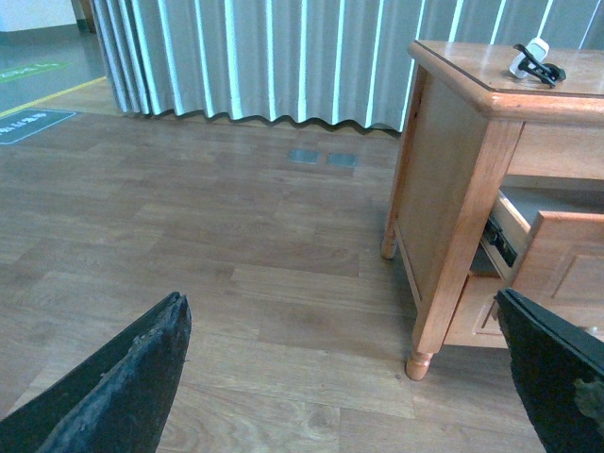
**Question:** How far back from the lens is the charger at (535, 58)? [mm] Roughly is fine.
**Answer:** 406 millimeters

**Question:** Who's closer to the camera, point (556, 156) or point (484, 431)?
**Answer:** point (556, 156)

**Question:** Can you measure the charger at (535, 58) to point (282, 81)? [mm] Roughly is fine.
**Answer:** 1566 millimeters

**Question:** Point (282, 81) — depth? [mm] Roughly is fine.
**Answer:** 1832 millimeters

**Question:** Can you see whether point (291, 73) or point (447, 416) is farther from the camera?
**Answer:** point (291, 73)

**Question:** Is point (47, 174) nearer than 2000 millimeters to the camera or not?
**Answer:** yep

